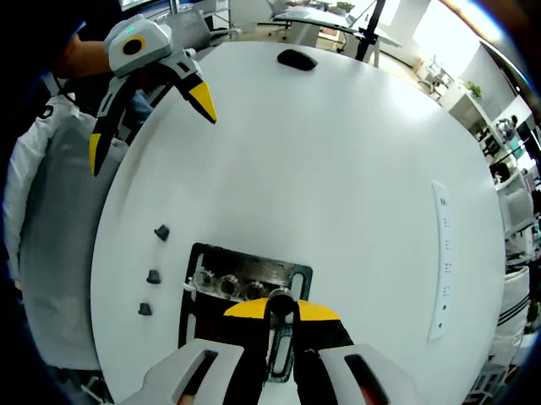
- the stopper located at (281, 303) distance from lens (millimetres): 110
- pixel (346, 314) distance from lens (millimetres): 182
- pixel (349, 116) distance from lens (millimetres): 272
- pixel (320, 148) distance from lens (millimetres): 243
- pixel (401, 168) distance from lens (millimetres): 250
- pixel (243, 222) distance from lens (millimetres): 204
